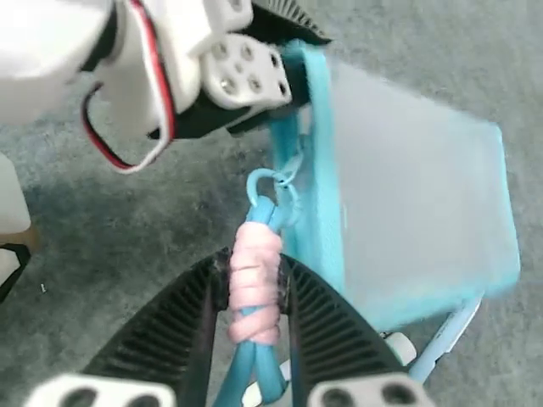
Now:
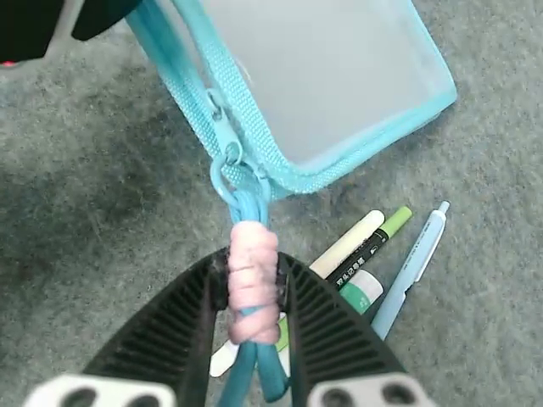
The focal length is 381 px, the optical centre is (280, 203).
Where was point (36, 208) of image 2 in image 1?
[116, 218]
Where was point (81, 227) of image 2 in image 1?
[152, 243]
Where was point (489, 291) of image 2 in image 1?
[512, 374]
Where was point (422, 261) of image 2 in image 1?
[454, 335]
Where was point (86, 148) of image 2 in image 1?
[169, 173]
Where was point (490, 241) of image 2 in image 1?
[521, 326]
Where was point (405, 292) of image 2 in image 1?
[436, 360]
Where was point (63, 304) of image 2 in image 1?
[122, 312]
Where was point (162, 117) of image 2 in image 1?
[241, 157]
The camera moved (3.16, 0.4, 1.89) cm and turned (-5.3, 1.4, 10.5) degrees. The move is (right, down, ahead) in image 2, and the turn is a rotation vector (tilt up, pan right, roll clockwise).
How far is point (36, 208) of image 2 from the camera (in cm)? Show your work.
Same point in image 1: (116, 218)
Lens distortion: small
With the camera's turn undone = (116, 218) rotated by (5.3, -1.4, -10.5) degrees = (108, 214)
Shift in x = 108 - 36 = 72 px
Pixels from centre = 108 - 280 = -172 px
Depth = (focal length * move right - pixels from centre * move ahead) / shift = (381 * 3.16 - (-172) * 1.89) / 72 = (1203.96 - (-325.08)) / 72 = 1529.04 / 72 = 21.2 cm
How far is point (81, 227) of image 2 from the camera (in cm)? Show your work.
Same point in image 1: (152, 243)
Lens distortion: small
With the camera's turn undone = (152, 243) rotated by (5.3, -1.4, -10.5) degrees = (149, 231)
Shift in x = 149 - 81 = 68 px
Pixels from centre = 149 - 280 = -131 px
Depth = (focal length * move right - pixels from centre * move ahead) / shift = (381 * 3.16 - (-131) * 1.89) / 68 = (1203.96 - (-247.59)) / 68 = 1451.55 / 68 = 21.3 cm
